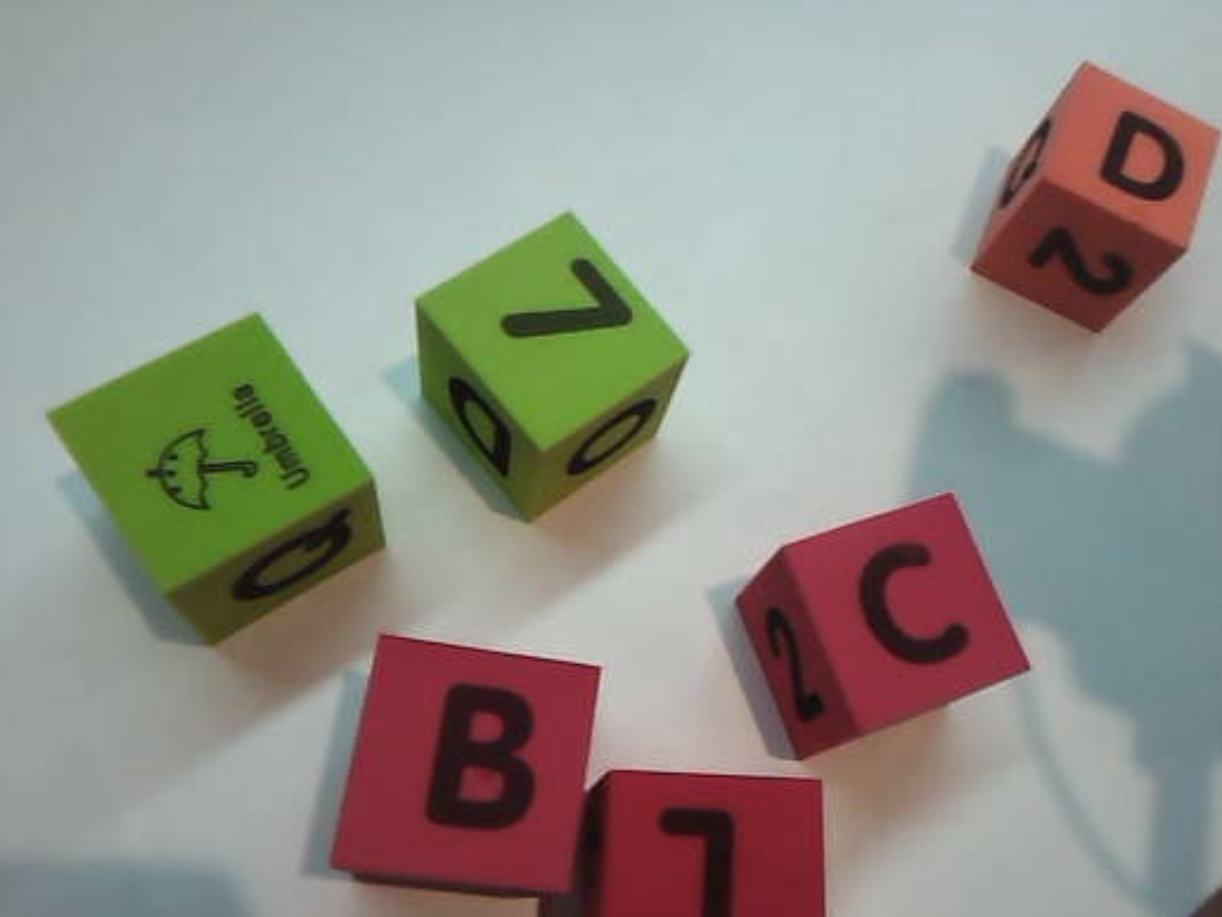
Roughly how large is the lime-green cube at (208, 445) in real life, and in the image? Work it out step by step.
Real size: about 6.5 cm
Edge pixels: (157, 359), (297, 593)
Size in the image = sqrt((297 - 157)^2 + (593 - 359)^2) = 273 px
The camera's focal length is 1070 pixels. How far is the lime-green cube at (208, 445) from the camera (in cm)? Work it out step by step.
Depth = focal length * real size / size in the image = 1070 * 6.5 / 273 = 25.5 cm
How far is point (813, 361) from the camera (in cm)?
34.5
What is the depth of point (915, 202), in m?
0.375
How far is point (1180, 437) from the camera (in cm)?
36.7
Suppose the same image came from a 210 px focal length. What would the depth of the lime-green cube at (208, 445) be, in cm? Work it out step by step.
Depth = focal length * real size / size in the image = 210 * 6.5 / 273 = 5.0 cm
